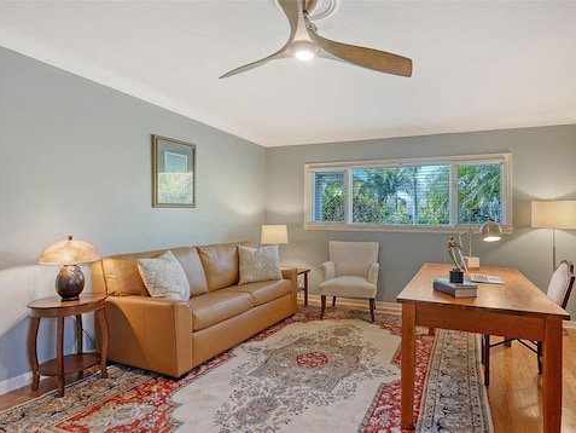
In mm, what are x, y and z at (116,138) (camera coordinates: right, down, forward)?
(-1521, -701, 3345)

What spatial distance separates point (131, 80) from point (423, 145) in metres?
3.41

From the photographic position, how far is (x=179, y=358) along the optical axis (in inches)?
105

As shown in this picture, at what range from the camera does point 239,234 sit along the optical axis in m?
4.97

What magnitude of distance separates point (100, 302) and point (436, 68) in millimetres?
3125

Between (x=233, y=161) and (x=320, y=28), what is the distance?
281 cm

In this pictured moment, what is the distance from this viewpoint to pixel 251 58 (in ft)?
8.99

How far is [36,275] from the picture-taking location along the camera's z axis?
9.13 ft

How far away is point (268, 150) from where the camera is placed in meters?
5.56

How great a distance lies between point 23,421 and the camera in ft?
7.36

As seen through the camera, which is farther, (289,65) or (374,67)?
(289,65)

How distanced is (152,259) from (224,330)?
0.85 m

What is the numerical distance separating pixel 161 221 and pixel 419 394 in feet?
9.48

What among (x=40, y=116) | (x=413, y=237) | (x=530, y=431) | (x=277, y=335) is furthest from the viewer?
(x=413, y=237)

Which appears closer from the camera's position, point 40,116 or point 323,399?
point 323,399

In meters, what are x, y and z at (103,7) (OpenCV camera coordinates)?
(-1.07, -1.23, 2.20)

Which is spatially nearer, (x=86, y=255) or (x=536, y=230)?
(x=86, y=255)

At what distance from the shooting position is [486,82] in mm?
2918

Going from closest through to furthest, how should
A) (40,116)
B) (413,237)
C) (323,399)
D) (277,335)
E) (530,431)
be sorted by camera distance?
(530,431), (323,399), (40,116), (277,335), (413,237)

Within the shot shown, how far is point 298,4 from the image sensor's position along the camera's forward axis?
5.42 feet

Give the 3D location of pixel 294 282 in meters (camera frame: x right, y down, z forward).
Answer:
(0.09, 0.80, 4.30)

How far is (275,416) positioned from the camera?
7.11 feet

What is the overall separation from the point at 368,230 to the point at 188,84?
2.88 m
